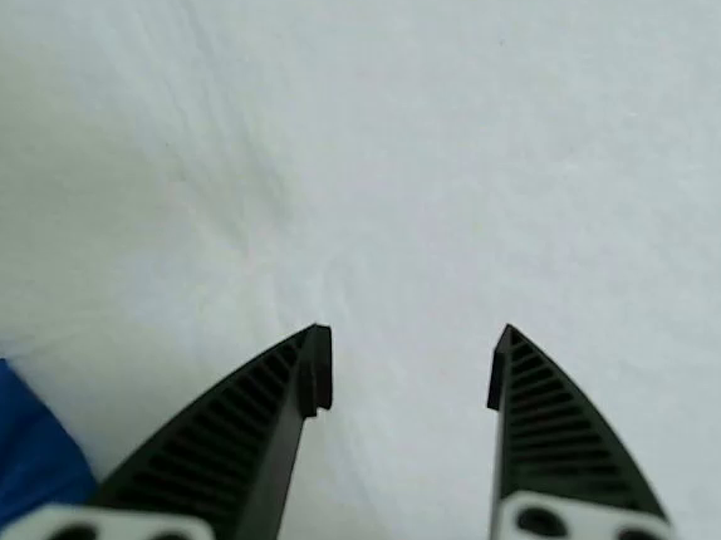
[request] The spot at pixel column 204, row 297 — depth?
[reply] about 0.208 m
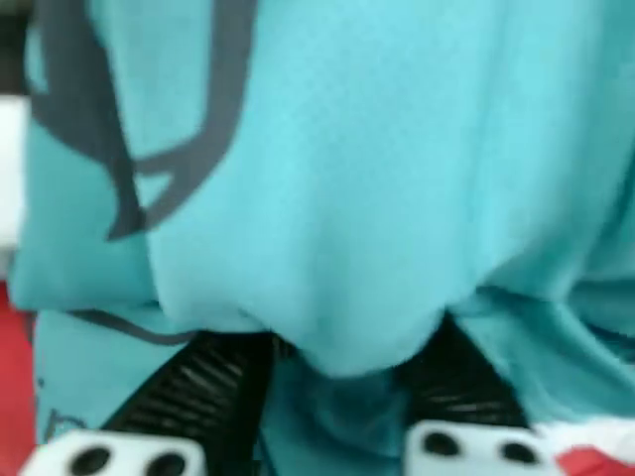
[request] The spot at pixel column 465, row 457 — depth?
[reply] about 0.072 m
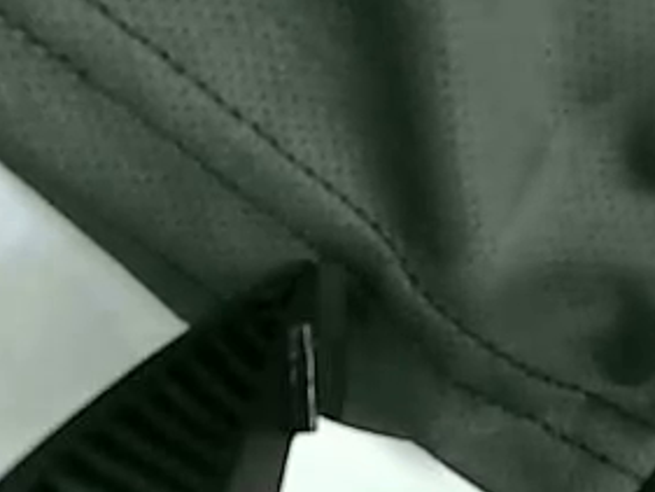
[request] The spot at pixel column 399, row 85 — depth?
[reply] about 0.117 m
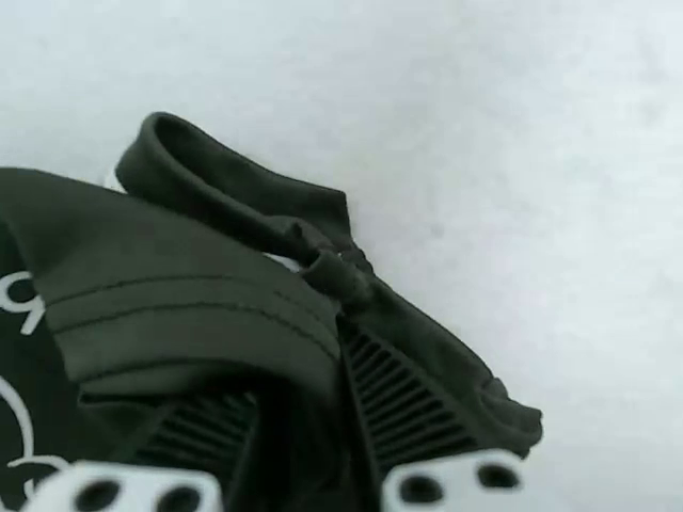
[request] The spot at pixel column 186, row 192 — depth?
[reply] about 0.111 m
